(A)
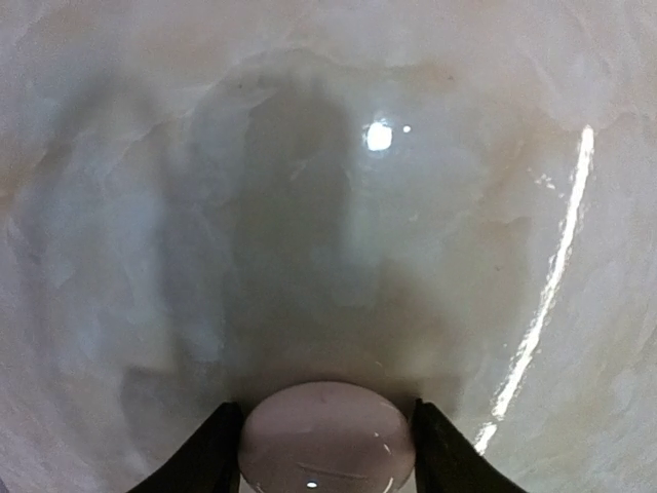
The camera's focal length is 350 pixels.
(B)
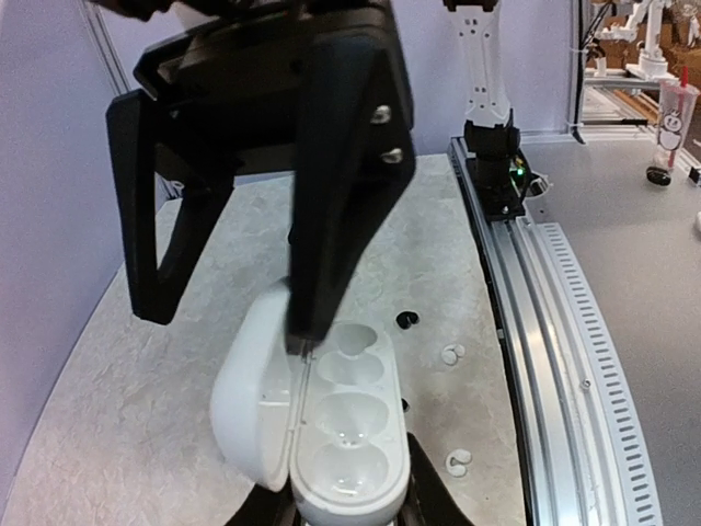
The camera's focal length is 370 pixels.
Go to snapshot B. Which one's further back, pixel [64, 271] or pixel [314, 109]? pixel [64, 271]
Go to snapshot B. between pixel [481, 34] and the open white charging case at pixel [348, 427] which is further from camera pixel [481, 34]
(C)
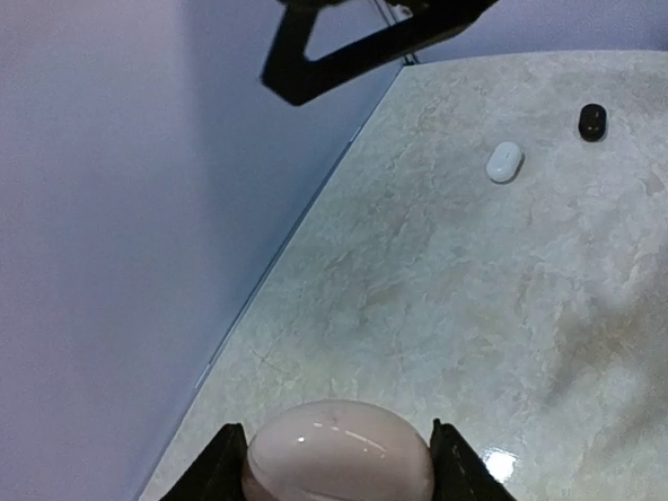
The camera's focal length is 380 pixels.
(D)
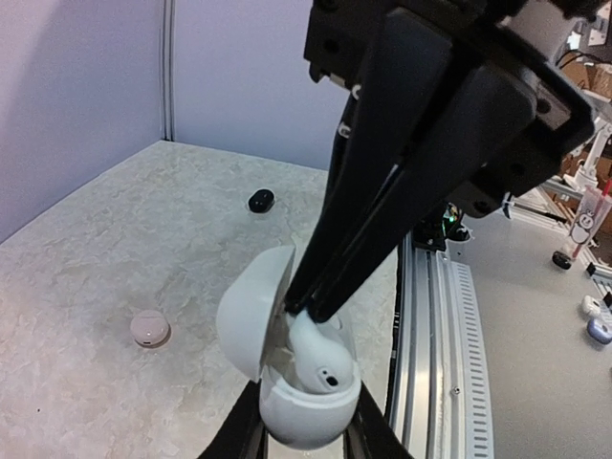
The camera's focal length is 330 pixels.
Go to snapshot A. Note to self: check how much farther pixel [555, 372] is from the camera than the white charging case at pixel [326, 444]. 2.1 centimeters
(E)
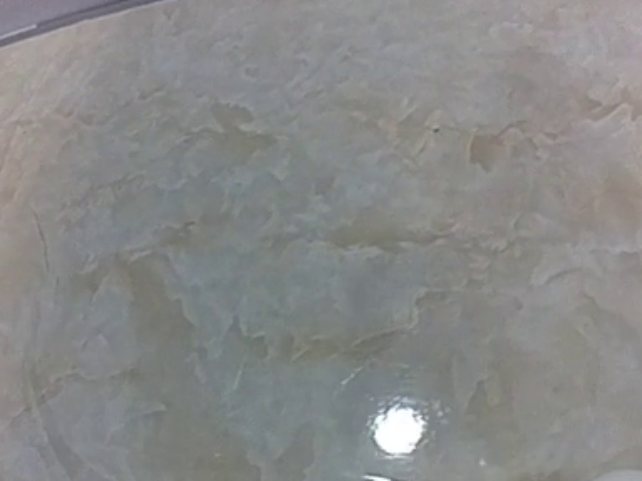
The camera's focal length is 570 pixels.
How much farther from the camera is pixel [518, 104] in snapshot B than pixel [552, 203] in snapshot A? 63.0 centimeters
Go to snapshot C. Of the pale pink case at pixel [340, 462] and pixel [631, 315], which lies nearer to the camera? the pale pink case at pixel [340, 462]
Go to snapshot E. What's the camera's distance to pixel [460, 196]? 25.2 centimeters
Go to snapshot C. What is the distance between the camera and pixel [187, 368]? 53.6 centimeters
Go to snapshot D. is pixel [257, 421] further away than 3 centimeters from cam yes
